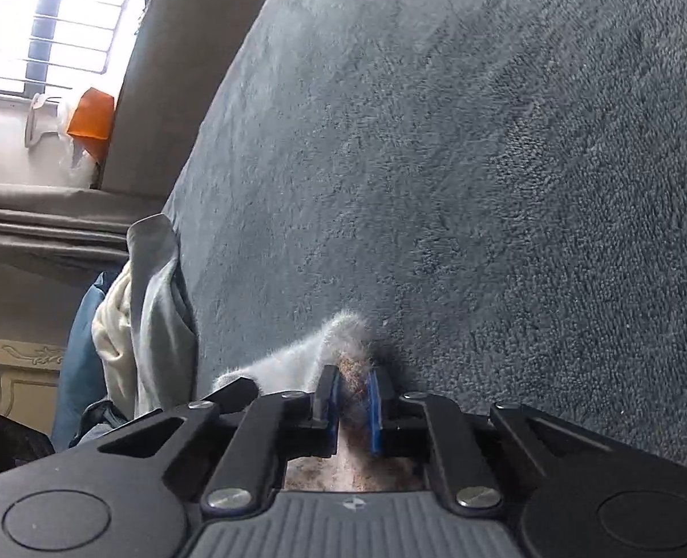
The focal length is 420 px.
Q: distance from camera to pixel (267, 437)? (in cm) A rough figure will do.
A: 8 centimetres
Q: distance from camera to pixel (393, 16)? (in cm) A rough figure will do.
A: 18 centimetres
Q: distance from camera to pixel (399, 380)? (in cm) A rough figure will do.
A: 16 centimetres
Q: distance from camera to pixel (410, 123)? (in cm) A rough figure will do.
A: 17 centimetres
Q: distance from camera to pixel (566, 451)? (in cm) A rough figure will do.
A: 7 centimetres
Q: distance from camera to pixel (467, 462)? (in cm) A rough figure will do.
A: 7 centimetres
